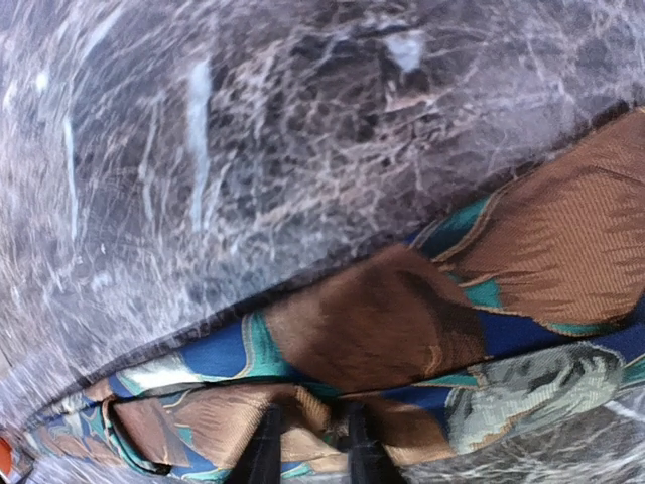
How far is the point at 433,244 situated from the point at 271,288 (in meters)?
0.04

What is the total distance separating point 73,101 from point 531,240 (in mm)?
126

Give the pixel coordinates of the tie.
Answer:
(383, 323)

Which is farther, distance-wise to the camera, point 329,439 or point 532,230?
point 329,439

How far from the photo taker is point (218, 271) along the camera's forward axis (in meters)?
0.09

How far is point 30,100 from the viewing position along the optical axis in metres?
0.09

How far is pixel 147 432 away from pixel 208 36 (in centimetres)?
15.3

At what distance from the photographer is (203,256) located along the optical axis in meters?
0.09

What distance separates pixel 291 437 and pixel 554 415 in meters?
0.08

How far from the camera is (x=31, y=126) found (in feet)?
0.29

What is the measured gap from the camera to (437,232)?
0.07 metres

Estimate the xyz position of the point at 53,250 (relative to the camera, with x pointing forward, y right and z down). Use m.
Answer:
(0.107, -0.100, 0.003)

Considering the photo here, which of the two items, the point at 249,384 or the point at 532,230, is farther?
the point at 249,384

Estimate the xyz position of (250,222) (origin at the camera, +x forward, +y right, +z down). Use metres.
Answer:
(0.081, -0.015, -0.005)

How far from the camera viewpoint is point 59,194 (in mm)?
96

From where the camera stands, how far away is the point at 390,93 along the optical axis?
6.2 centimetres

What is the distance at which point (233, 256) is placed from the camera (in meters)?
0.09

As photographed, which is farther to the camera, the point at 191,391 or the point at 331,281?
the point at 191,391
